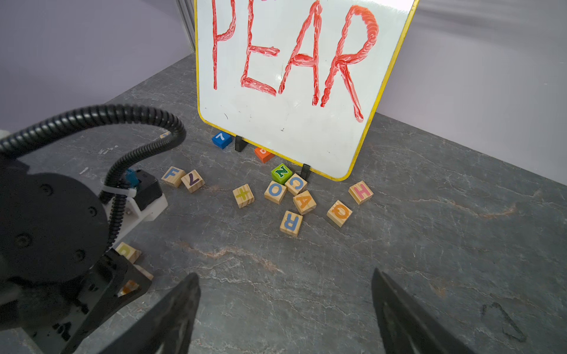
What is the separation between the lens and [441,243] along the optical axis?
0.316 metres

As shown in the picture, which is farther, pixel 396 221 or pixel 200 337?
pixel 396 221

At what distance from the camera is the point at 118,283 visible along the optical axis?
17.9cm

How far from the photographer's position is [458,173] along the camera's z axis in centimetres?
39.0

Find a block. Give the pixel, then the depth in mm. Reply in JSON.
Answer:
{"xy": [304, 201], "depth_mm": 342}

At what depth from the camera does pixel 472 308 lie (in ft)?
0.878

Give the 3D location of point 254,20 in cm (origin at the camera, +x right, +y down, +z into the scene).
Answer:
(-4.7, -22.6, 31.5)

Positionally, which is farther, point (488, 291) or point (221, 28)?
point (221, 28)

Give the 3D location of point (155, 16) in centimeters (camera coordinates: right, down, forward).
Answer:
(-34.7, -39.3, 53.3)

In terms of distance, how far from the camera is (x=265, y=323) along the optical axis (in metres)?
0.260

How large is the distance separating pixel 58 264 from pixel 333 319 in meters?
0.278

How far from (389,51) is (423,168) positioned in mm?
244

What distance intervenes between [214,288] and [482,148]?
57.6cm

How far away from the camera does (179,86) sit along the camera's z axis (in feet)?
1.839

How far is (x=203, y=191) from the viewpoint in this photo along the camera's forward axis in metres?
0.371

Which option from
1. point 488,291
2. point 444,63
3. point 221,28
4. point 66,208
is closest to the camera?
point 66,208

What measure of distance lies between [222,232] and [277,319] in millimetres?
145

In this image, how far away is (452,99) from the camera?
404 mm
